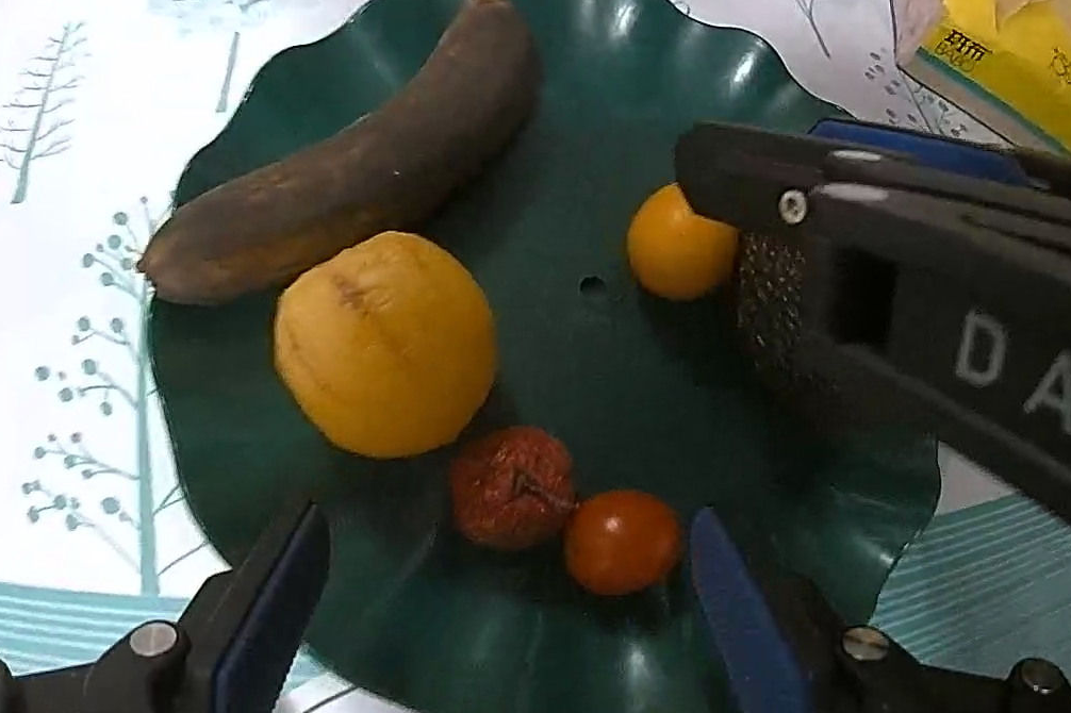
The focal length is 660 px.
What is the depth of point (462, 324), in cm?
13.7
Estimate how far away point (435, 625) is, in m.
0.15
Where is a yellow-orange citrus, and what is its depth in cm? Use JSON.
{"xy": [384, 359], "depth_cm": 12.8}
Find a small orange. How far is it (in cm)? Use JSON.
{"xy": [679, 258], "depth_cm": 16.7}
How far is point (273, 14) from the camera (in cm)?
22.2
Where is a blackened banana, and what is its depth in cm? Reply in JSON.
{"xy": [379, 178], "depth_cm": 16.1}
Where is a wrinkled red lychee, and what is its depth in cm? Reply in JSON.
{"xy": [512, 486], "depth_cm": 14.5}
